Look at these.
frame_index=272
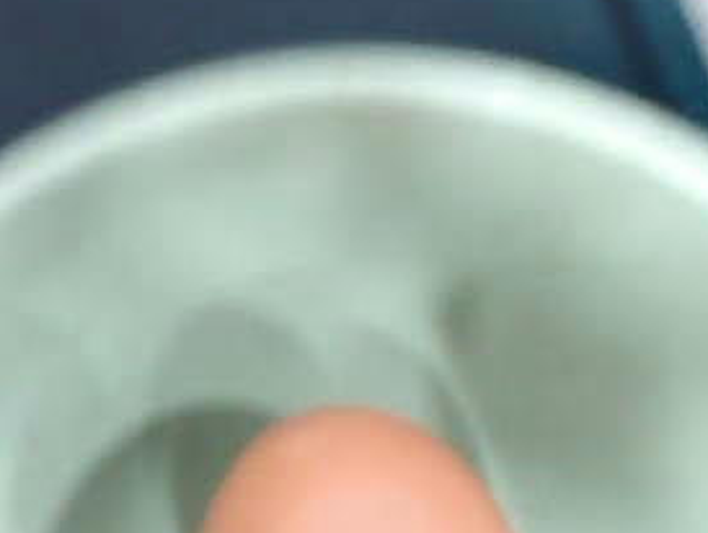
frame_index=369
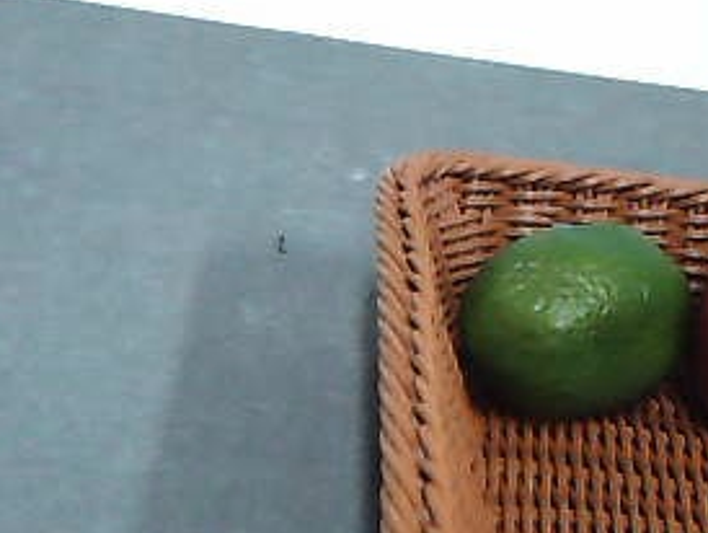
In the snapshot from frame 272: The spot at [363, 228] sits 0.15 m from the camera.
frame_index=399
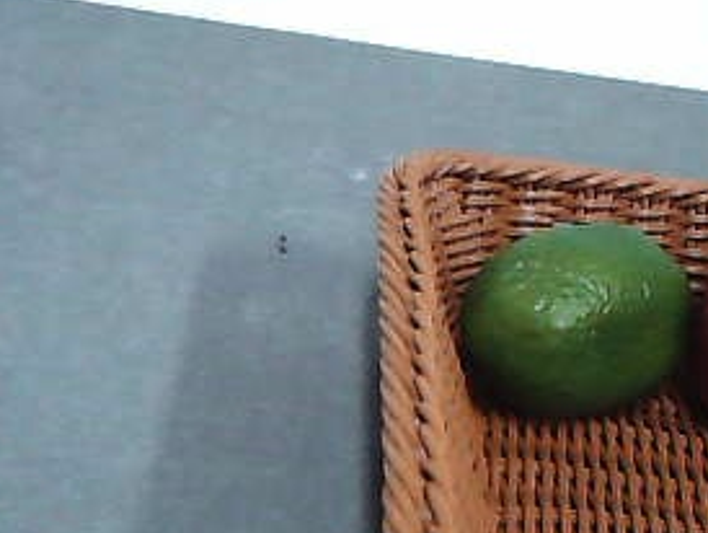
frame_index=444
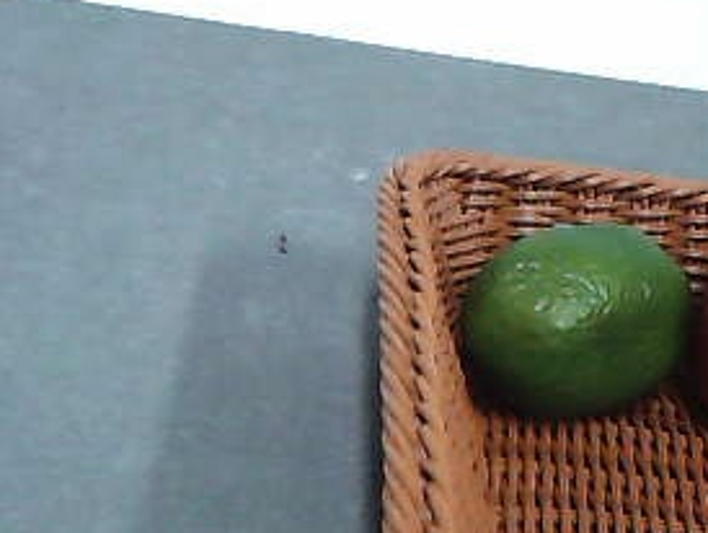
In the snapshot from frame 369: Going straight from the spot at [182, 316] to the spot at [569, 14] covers 0.40 m.
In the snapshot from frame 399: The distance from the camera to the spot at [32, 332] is 0.39 m.
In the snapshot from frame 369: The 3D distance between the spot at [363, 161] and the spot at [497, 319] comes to 0.24 m.
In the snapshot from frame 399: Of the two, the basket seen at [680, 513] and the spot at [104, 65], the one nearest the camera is the basket seen at [680, 513].
